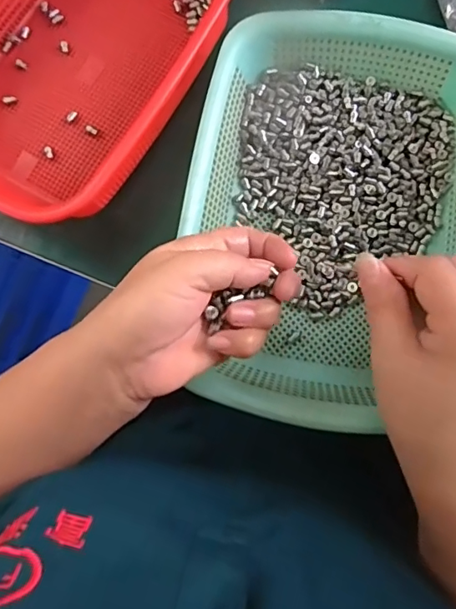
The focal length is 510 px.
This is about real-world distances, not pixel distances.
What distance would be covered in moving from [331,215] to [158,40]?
225 millimetres

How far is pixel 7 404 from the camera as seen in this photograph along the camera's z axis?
30.7cm

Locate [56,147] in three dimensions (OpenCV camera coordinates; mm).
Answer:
(-149, -143, 453)

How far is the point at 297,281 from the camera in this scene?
1.032 ft

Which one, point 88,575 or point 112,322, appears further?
point 112,322

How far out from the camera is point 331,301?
1.338ft

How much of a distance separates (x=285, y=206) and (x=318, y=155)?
0.168 ft

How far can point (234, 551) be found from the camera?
0.829 feet

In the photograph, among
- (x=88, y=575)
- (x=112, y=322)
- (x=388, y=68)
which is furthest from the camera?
(x=388, y=68)

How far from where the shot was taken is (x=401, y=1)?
43.2 centimetres

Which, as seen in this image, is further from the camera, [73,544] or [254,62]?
[254,62]

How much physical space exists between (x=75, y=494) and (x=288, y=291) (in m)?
0.154

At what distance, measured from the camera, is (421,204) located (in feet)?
1.309

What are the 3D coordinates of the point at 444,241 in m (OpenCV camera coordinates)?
(0.179, -0.053, 0.393)

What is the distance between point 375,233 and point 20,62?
0.356 m

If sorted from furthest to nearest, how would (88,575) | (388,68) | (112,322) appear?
(388,68) > (112,322) > (88,575)

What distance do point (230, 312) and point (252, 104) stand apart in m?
0.205

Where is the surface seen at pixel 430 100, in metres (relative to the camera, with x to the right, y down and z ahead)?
(0.174, -0.175, 0.395)

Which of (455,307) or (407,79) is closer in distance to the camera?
(455,307)

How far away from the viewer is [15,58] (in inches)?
18.27

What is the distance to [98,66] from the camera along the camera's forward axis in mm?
454

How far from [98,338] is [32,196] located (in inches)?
8.79

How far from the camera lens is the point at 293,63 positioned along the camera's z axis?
39.7cm
